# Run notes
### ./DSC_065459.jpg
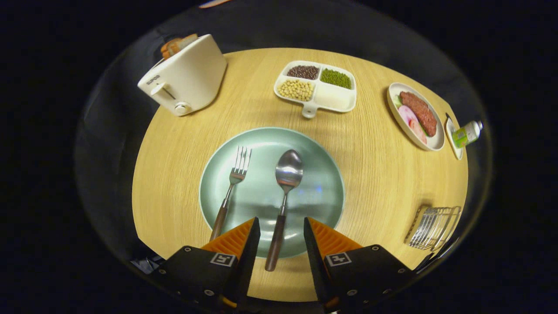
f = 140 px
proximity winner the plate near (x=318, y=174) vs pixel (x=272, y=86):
plate near (x=318, y=174)
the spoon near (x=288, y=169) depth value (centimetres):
20.9
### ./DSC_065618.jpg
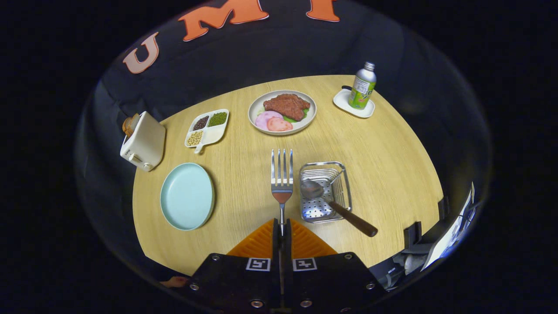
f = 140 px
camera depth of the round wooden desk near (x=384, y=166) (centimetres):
30.3
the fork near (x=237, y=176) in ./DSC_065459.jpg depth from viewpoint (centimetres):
21.6
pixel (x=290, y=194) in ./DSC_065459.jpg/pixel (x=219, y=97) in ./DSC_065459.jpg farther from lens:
pixel (x=219, y=97) in ./DSC_065459.jpg
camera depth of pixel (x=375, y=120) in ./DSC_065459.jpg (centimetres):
22.8
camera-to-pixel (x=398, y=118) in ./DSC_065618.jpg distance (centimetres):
36.8
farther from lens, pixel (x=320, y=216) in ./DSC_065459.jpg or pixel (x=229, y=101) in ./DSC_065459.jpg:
pixel (x=229, y=101) in ./DSC_065459.jpg
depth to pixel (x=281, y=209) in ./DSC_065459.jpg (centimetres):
19.7
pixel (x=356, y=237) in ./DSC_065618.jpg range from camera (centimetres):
23.4
